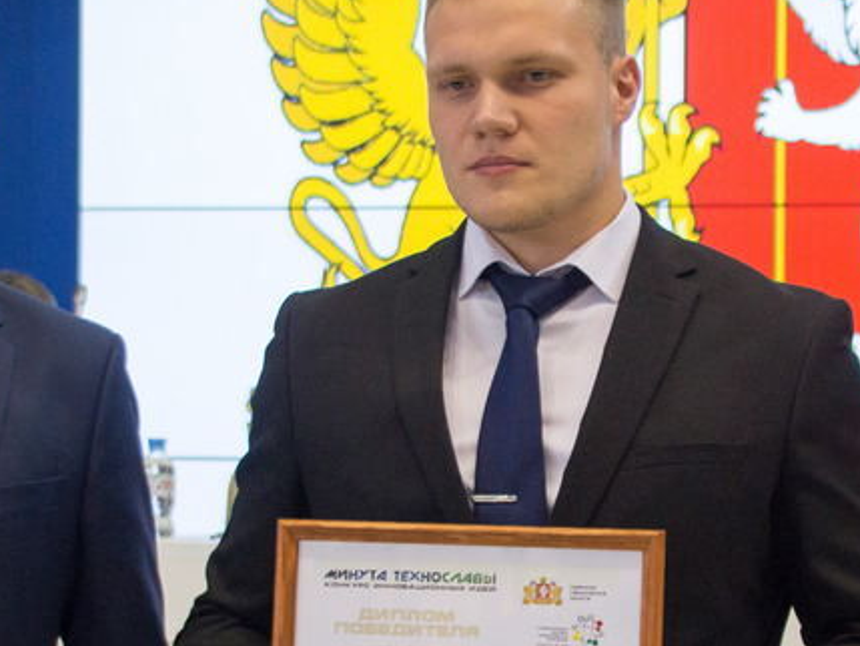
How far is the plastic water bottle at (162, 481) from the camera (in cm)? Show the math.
Opposite edges: (155, 437), (172, 535)
Real size ≈ 31.3 cm
Size in pixels = √((172 - 155)² + (535 - 437)²) = 99 px
Focal length ≈ 1590 px
Distance = focal length × real size / size in pixels = 1590 × 31.3 / 99 = 502.7 cm
